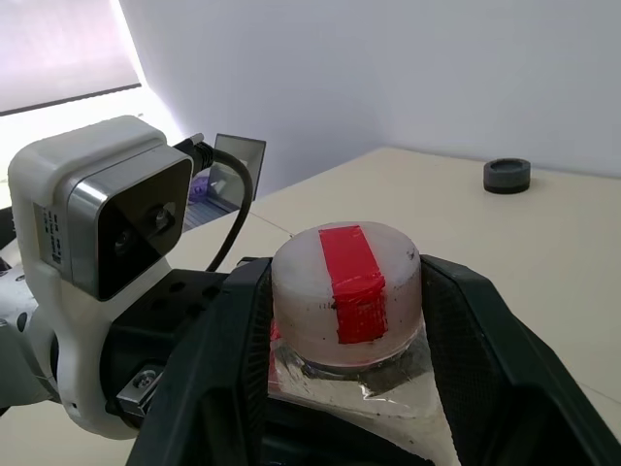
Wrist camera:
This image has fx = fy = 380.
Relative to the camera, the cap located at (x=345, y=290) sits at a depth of 9cm.
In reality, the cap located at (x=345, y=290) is 4cm wide.
